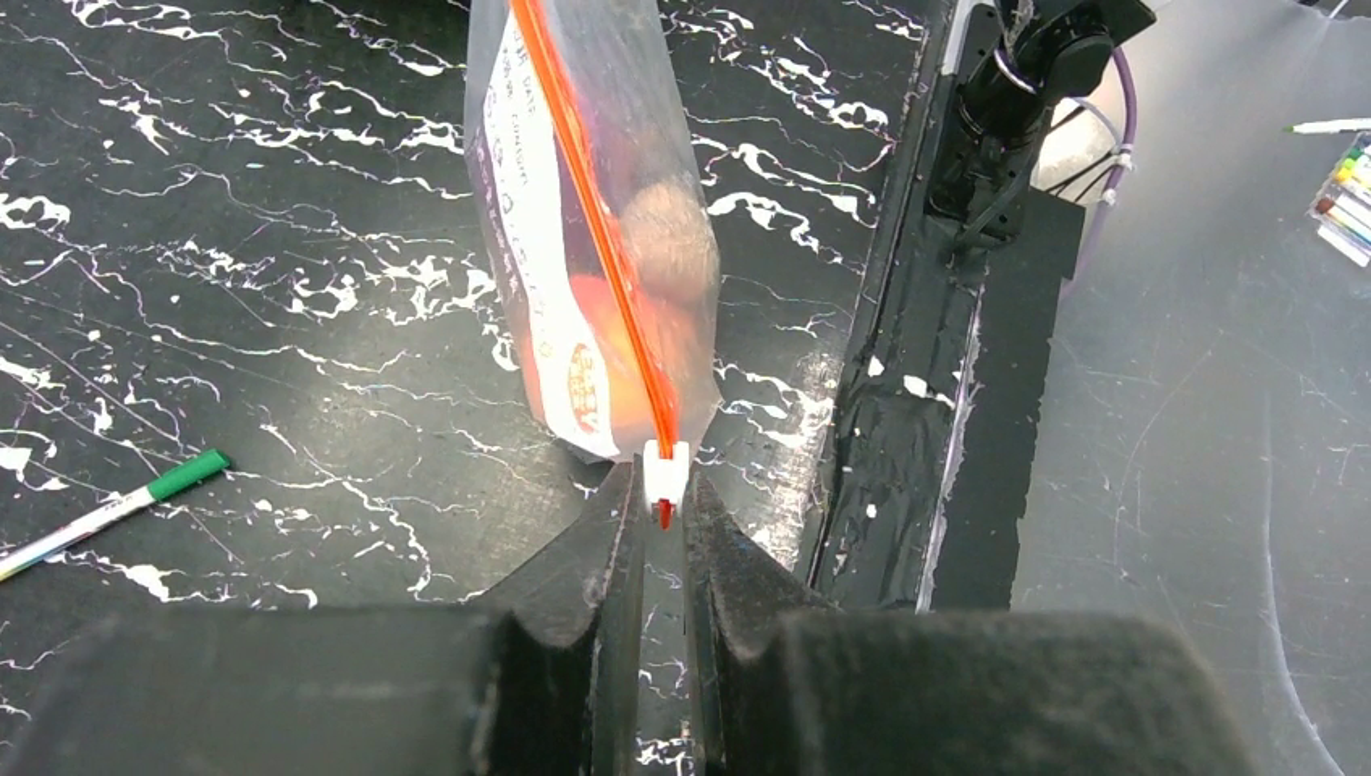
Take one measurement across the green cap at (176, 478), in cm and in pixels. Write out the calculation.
Real size: about 4.3 cm
Edge pixels: (151, 492), (223, 455)
Apparent size = sqrt((223 - 151)^2 + (492 - 455)^2) = 81 px
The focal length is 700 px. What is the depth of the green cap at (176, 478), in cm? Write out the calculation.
Depth = focal length * real size / apparent size = 700 * 4.3 / 81 = 37.2 cm
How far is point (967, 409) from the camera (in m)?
0.450
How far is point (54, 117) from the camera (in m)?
0.455
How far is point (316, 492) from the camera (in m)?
0.402
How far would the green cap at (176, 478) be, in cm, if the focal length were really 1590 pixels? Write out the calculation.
Depth = focal length * real size / apparent size = 1590 * 4.3 / 81 = 84.4 cm
